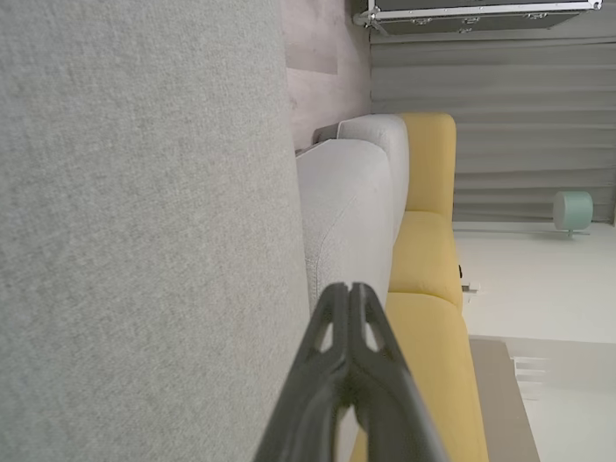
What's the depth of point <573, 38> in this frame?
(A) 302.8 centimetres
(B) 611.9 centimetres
A
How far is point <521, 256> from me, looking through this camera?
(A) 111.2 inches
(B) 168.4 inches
A
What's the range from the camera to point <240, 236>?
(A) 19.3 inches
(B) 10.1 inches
B
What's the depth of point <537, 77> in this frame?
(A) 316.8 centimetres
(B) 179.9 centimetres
A
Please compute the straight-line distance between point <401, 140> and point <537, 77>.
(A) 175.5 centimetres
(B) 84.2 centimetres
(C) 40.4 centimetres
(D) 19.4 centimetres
A
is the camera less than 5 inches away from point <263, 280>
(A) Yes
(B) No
B
